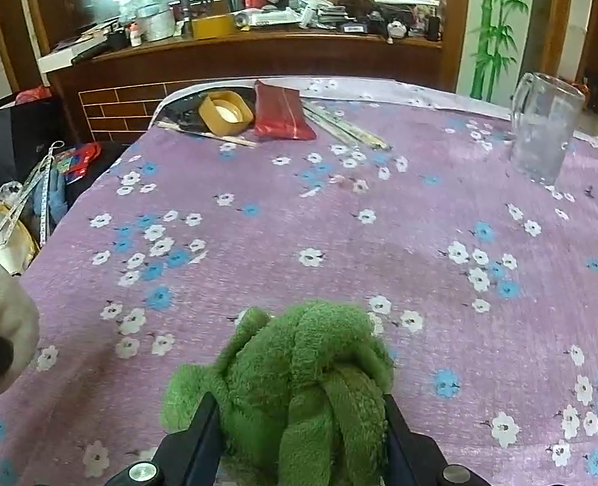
Prompt: the camera and the surface at 226,235 more than 10 in apart? Return a boolean.
Response: True

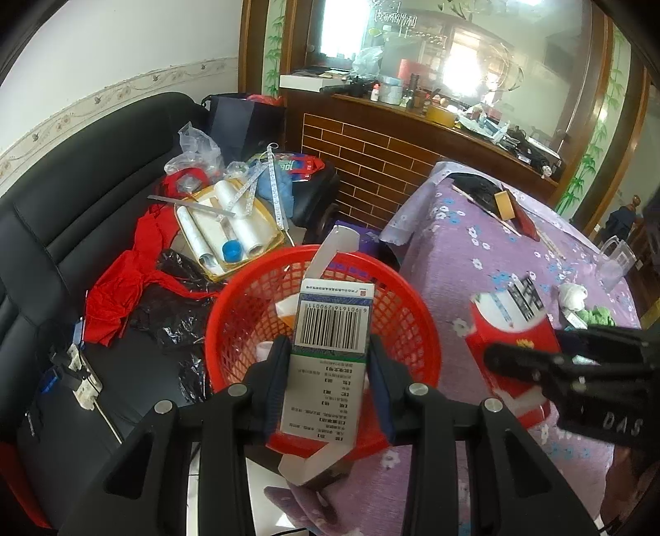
Prompt: the camera and the surface at 482,383 more than 4.1 in apart? Return a boolean.
Response: True

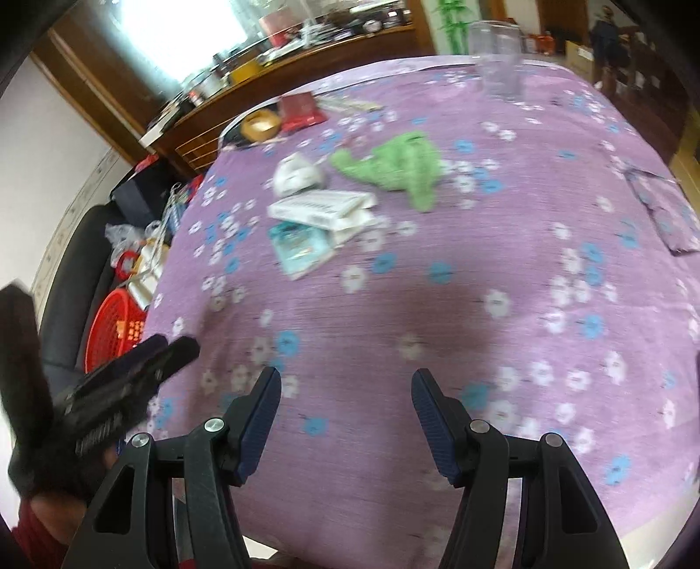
Prompt: the camera and the surface at 258,427 more than 6 in apart? Return a boolean.
Response: False

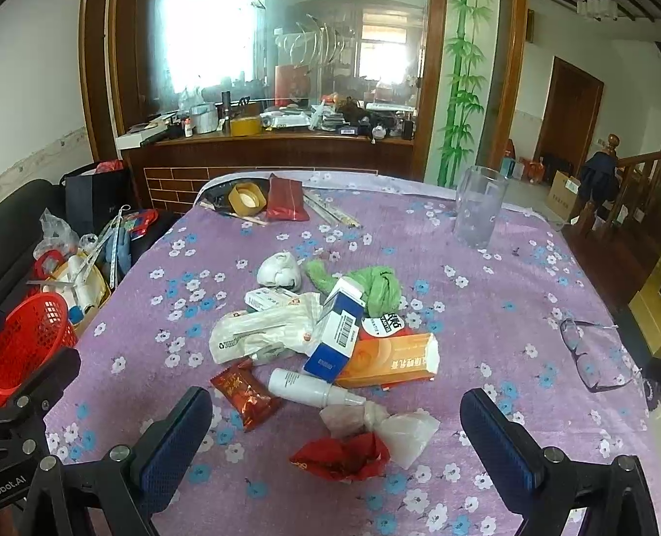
Prompt: the camera and the surface at 164,402 more than 5 in apart? Return a boolean.
Response: True

